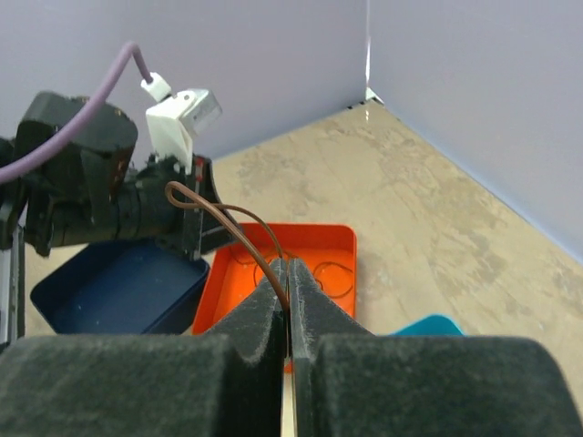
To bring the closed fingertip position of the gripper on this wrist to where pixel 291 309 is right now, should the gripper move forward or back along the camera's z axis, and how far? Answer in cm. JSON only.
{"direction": "back", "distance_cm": 5.5}

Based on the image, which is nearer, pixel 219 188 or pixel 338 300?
pixel 338 300

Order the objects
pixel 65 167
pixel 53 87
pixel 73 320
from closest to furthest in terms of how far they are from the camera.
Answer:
pixel 65 167, pixel 73 320, pixel 53 87

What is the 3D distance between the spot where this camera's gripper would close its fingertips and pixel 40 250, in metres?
0.256

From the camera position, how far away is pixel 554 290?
1.609 ft

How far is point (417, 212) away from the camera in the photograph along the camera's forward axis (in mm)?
603

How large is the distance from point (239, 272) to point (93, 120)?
33.7 centimetres

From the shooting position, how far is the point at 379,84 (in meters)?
0.814

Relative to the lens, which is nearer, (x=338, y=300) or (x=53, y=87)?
(x=338, y=300)

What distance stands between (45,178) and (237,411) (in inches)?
11.66

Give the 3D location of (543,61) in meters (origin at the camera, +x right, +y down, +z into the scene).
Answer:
(0.299, -0.186, 0.467)

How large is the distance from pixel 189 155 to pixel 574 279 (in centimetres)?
49.2

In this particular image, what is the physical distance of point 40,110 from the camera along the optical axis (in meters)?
0.256

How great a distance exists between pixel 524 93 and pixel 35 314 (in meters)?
0.736

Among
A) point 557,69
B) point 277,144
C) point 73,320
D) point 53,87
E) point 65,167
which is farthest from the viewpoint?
point 277,144

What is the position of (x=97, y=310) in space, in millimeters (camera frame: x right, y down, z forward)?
(-273, 130, 553)

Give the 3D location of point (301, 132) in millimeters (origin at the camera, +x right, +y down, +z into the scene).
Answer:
(20, -168, 778)

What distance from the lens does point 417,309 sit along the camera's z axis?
0.496 metres

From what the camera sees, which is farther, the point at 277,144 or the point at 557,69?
the point at 277,144

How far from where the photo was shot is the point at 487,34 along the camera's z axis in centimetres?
52.5

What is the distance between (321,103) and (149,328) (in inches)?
22.44

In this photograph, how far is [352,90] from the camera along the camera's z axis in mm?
854

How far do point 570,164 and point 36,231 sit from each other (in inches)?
22.71

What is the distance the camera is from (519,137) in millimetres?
541

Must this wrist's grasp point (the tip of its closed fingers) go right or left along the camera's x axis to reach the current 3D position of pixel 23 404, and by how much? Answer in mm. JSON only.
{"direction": "left", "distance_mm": 19}

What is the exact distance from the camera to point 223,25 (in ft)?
2.140

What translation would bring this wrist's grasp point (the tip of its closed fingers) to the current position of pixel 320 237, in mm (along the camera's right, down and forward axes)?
(41, 9, 404)
